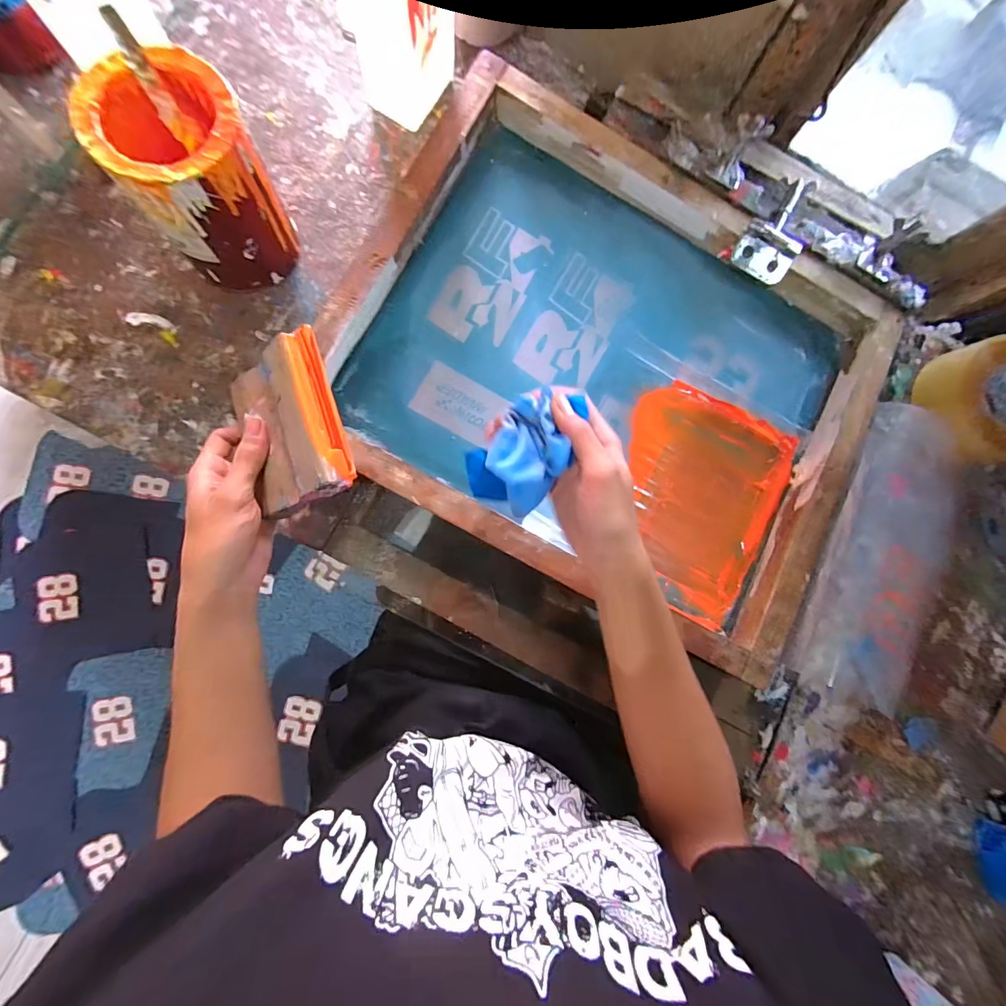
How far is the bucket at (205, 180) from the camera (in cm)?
38.2
